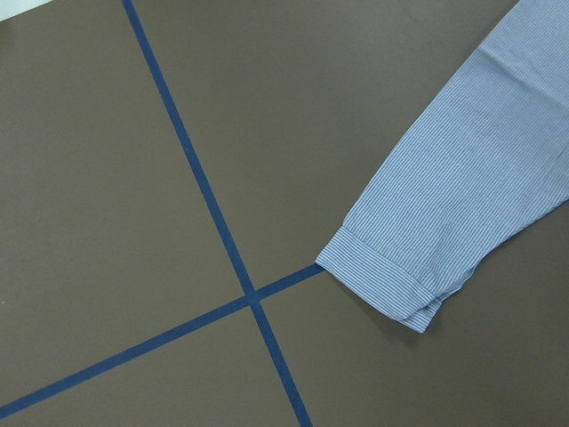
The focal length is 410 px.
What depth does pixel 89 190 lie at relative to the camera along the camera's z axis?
415mm

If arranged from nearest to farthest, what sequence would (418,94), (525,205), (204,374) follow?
(204,374) → (525,205) → (418,94)

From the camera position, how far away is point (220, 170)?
417 mm

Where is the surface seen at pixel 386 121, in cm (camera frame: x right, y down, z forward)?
(10.4, -9.7, 42.5)

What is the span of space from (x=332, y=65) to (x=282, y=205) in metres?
0.163

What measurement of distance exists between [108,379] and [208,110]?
0.276m

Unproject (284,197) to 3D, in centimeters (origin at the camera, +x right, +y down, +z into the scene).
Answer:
(-0.1, -1.9, 40.9)

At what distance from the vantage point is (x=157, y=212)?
1.340 feet

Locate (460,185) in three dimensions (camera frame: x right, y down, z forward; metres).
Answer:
(0.171, -0.030, 0.402)

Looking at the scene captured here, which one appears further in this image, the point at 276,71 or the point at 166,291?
the point at 276,71

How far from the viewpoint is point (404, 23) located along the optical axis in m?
0.449

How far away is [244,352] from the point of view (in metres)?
0.376

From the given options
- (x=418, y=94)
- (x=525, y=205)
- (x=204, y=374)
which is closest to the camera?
(x=204, y=374)

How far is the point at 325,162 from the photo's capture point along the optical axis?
0.416 m

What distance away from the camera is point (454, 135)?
0.416 meters

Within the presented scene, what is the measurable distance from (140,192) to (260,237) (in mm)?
130

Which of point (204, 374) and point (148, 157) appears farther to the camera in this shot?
point (148, 157)

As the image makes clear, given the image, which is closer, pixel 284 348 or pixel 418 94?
pixel 284 348

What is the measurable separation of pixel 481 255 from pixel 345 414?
0.625ft

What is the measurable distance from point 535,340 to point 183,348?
31.9cm

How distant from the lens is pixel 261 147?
0.421 metres

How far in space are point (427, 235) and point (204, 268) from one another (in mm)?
213

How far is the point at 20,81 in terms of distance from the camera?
44.6 cm
